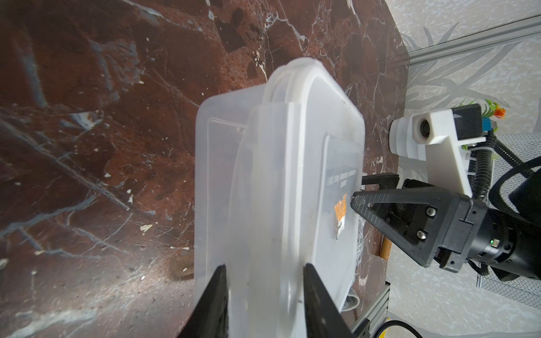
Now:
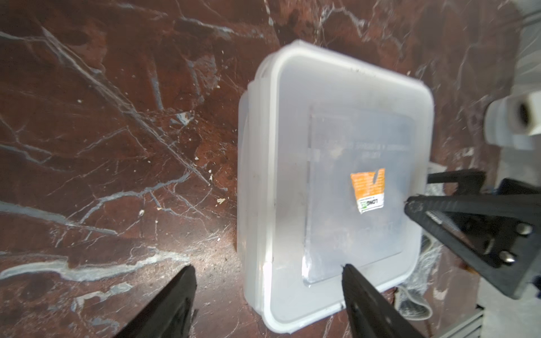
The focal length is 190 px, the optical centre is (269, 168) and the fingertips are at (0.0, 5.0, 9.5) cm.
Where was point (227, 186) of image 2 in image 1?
[154, 208]
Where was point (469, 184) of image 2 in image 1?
[388, 184]
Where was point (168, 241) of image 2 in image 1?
[58, 296]
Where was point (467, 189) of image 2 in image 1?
[387, 187]
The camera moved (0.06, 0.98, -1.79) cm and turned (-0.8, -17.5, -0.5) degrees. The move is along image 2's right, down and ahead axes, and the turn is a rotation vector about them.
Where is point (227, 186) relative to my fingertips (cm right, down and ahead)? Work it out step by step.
Match in image 1: (154, 208)
Lens distortion: small
Without the rotation = (154, 208) rotated by (0.8, 17.5, 0.5) degrees = (223, 200)
Parallax in y = 200 - 186 = 14 px
Pixels from centre = 200 - 168 = 32 px
Depth = (focal length * move down - pixels from centre * move ahead) / parallax = (190 * 0.98 - 32 * (-1.79)) / 14 = (186.2 - (-57.28)) / 14 = 243.48 / 14 = 17.4 cm
Right of the camera = (x - centre x) * depth / focal length = (227 - 269) * 17.4 / 190 = -3.8 cm
Down from the camera = (y - centre y) * depth / focal length = (186 - 168) * 17.4 / 190 = 1.6 cm
Offset = (right, down, depth) - fingertips = (-3.8, 1.6, 17.4) - (0.0, 5.0, 9.5) = (-3.8, -3.4, 7.9) cm
Would the fingertips close on that exact spot? no
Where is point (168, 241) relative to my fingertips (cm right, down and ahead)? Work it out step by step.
Match in image 1: (58, 296)
Lens distortion: small
Without the rotation = (58, 296) rotated by (0.8, 17.5, 0.5) degrees = (157, 263)
Parallax in y = 263 - 241 = 22 px
Pixels from centre = 263 - 168 = 95 px
Depth = (focal length * move down - pixels from centre * move ahead) / parallax = (190 * 0.98 - 95 * (-1.79)) / 22 = (186.2 - (-170.05)) / 22 = 356.25 / 22 = 16.2 cm
Right of the camera: about -8.6 cm
Down from the camera: about 5.8 cm
Offset = (right, down, depth) - fingertips = (-8.6, 5.8, 16.2) - (0.0, 5.0, 9.5) = (-8.6, 0.8, 6.7) cm
Would the fingertips close on that exact spot? no
